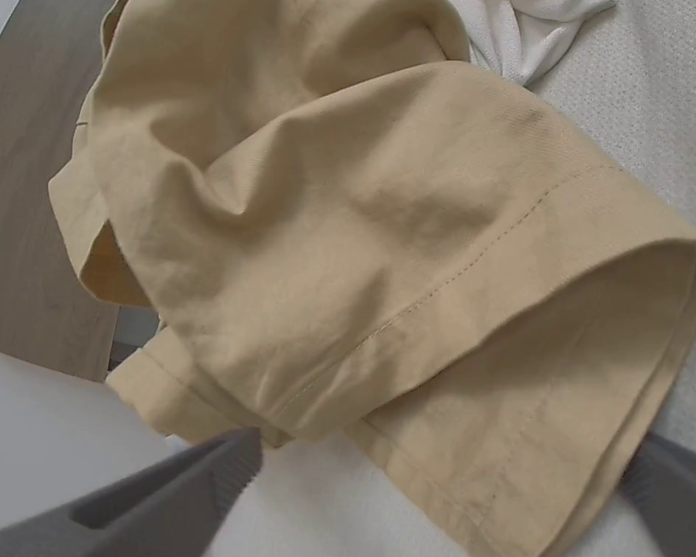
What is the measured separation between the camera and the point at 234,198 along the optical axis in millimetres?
105

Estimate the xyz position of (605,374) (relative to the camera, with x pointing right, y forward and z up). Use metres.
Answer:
(0.050, 0.064, -0.020)

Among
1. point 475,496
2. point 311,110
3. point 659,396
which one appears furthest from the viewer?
point 311,110

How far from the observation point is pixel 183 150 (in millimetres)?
106

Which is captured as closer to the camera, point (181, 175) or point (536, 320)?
point (536, 320)

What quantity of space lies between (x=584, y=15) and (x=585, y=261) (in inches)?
3.35

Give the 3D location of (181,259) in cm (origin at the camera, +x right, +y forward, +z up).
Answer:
(-4.4, 10.0, 0.4)

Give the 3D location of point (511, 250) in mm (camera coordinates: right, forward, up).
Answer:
(35, 77, 6)

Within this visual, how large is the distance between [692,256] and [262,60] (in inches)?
5.14

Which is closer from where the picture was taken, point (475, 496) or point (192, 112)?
point (475, 496)

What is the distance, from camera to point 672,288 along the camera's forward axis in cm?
5.5

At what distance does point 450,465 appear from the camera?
0.088 meters

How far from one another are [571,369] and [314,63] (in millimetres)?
113

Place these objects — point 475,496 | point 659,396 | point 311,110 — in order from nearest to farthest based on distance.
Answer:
point 659,396 < point 475,496 < point 311,110

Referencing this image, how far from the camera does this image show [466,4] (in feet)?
0.341

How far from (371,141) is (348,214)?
0.022m

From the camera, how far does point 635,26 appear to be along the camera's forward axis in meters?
0.071

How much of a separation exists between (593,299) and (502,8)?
0.098 m

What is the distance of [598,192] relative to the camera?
6.2 centimetres

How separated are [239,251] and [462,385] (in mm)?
69

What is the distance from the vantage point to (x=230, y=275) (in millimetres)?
106

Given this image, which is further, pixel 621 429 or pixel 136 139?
pixel 136 139

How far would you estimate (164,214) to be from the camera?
3.78 inches
